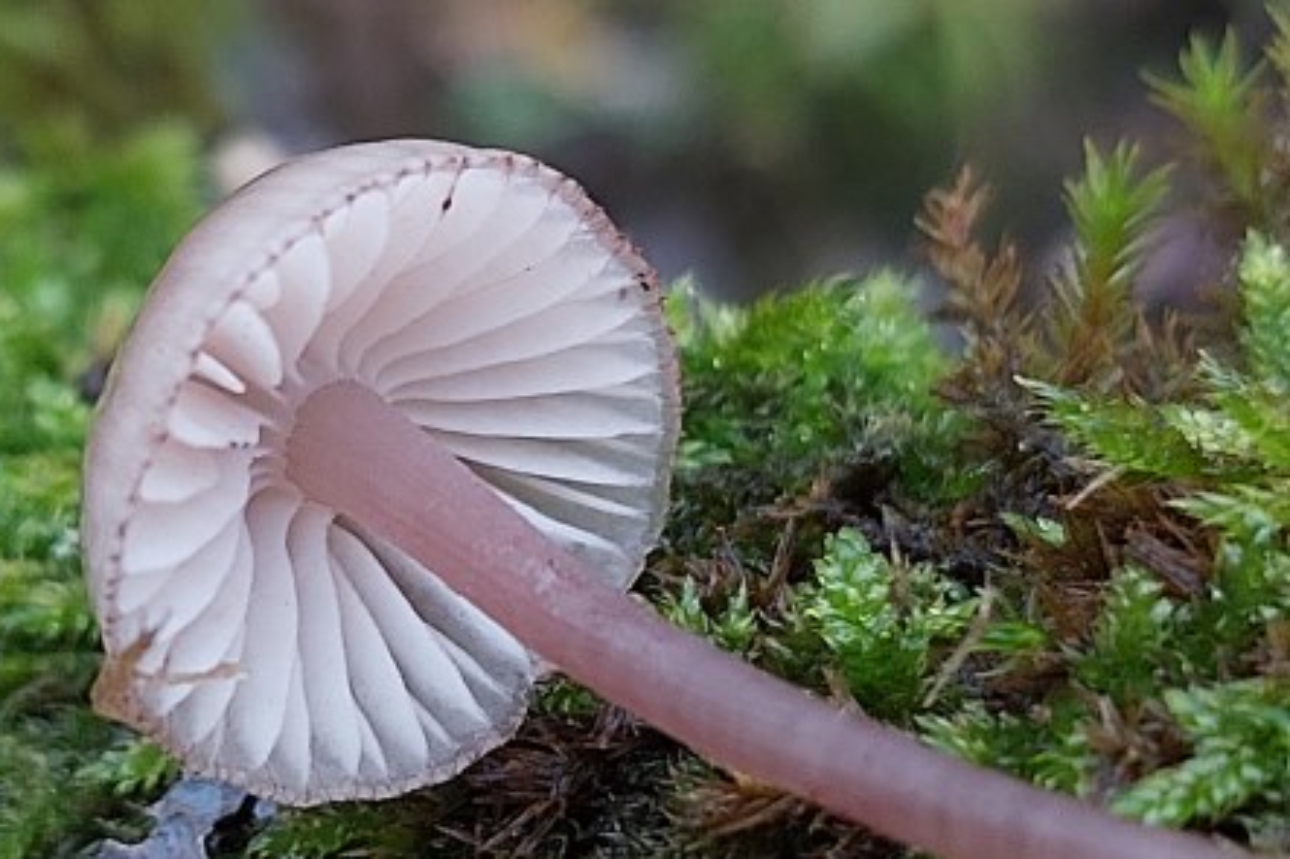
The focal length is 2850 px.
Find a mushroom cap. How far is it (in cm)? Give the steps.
Pixel: (295, 572)
Endpoints: (184, 758), (540, 164)
Size in pixels = √((540 - 184)² + (758 - 164)²) = 693 px
Real size ≈ 1.7 cm
Distance = focal length × real size / size in pixels = 2850 × 1.7 / 693 = 7.0 cm
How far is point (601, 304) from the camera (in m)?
0.071
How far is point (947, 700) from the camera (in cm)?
6.8
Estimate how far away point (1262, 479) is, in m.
0.068
